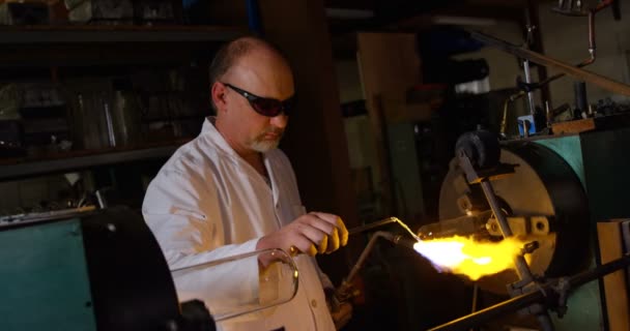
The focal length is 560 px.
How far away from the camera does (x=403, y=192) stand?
358 cm

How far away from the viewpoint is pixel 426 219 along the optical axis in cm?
369

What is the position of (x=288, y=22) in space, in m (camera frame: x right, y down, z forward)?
(-0.11, -0.61, 2.40)

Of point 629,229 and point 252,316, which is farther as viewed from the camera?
point 252,316

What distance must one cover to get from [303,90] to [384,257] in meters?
0.85

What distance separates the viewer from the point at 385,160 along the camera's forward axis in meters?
3.58

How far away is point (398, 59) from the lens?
164 inches

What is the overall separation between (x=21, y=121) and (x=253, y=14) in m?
1.03

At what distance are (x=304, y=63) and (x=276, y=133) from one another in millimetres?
980

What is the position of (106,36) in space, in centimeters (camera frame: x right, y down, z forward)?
(-77, -47, 206)

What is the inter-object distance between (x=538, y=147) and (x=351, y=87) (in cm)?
511

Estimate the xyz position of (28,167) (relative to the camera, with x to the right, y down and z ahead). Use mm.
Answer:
(-981, 5, 1924)

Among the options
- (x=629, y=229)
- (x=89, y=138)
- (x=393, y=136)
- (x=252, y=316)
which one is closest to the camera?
(x=629, y=229)

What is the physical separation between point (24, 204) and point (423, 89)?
258cm

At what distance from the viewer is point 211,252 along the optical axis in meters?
1.09

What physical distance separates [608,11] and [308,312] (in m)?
4.16

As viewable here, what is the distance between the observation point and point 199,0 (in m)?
2.56

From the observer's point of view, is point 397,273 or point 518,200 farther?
point 397,273

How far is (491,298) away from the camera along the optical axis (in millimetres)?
1384

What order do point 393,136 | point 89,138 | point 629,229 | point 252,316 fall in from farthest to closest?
point 393,136, point 89,138, point 252,316, point 629,229

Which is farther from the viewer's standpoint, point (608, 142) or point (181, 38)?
point (181, 38)

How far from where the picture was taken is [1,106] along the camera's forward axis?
2.02m

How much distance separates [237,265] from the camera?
102cm
